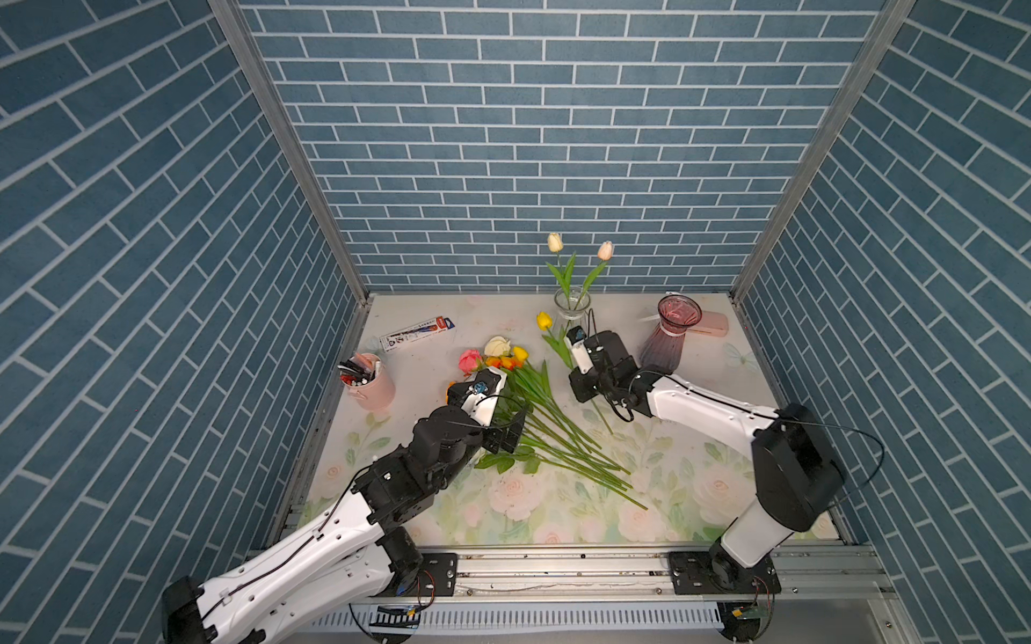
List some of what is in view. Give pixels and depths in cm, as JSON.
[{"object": "aluminium base rail", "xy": [435, 586], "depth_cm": 73.6}, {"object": "pink pen holder cup", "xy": [367, 379], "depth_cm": 89.6}]
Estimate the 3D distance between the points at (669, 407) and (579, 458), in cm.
35.9
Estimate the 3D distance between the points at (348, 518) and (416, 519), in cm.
37.7
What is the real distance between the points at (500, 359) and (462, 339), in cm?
16.7
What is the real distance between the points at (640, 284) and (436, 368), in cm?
68.0
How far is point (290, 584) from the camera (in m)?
0.443
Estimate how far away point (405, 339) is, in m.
1.102
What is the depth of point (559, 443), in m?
0.922
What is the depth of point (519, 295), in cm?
125.8
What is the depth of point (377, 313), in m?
1.185
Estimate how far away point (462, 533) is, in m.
0.803
